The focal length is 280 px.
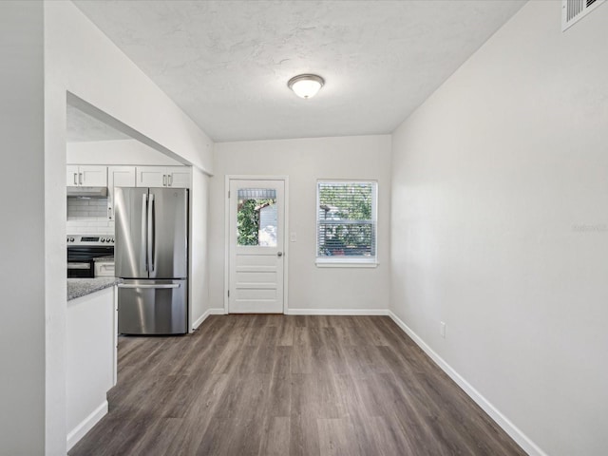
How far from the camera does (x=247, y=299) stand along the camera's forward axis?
13.9 ft

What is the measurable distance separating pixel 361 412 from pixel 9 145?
102 inches

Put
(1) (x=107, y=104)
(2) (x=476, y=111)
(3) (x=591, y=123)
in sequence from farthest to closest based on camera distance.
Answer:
1. (2) (x=476, y=111)
2. (1) (x=107, y=104)
3. (3) (x=591, y=123)

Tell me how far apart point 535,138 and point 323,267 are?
299 cm

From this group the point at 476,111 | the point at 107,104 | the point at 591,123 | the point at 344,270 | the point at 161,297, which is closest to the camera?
the point at 591,123

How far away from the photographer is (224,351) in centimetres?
298

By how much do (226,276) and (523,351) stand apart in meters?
3.51

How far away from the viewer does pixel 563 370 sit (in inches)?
56.9

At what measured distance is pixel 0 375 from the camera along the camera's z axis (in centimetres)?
138

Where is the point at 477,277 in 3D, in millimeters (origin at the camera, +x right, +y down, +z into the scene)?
(1314, 378, 2150)

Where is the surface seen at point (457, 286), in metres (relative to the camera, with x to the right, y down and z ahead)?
(1.30, 0.50, 2.41)

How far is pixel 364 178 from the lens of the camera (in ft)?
13.9

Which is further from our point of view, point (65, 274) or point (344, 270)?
point (344, 270)

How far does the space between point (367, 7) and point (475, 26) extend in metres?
0.81

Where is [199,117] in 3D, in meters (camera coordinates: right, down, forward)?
(-1.20, -1.28, 3.28)

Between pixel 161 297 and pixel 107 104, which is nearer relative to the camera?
pixel 107 104

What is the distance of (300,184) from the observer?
13.9 ft

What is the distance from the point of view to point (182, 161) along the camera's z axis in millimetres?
3234

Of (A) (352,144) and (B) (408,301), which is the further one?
(A) (352,144)

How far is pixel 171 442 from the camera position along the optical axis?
1.73m

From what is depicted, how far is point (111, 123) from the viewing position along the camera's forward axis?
6.51 feet

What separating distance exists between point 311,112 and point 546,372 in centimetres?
301

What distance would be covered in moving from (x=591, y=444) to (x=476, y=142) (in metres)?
1.86
